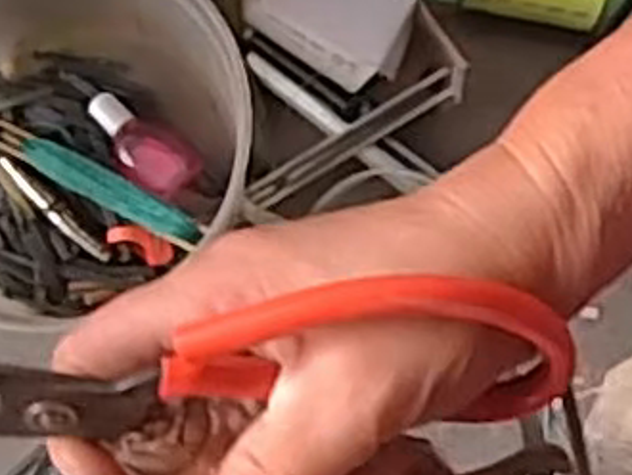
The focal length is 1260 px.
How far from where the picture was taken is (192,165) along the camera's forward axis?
0.59 meters

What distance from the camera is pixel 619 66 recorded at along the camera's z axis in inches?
11.97

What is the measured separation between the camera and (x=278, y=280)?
292 mm

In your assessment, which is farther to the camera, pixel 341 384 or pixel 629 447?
pixel 629 447

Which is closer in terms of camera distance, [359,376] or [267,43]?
[359,376]

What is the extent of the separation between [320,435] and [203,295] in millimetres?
43

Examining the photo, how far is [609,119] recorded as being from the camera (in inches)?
11.85

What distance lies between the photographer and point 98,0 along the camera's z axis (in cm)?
56.8

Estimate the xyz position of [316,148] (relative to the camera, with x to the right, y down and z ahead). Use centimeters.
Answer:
(0.0, -4.3, 60.5)

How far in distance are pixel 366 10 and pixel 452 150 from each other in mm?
87

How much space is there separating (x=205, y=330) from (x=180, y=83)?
34.4cm

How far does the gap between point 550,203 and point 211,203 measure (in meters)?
0.31

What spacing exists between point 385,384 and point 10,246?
34.0 cm

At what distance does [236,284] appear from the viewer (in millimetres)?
297

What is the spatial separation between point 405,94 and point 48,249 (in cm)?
18.3

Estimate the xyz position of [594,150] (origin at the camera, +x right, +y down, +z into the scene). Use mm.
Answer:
(64, -20, 299)

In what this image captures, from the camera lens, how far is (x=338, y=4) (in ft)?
1.90

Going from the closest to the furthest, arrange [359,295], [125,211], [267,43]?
[359,295]
[125,211]
[267,43]

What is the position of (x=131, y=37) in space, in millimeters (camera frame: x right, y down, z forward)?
(-90, -97, 605)

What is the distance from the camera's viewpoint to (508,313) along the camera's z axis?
0.29 m

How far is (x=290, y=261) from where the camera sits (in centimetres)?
29.4

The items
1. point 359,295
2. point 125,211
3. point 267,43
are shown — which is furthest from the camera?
point 267,43
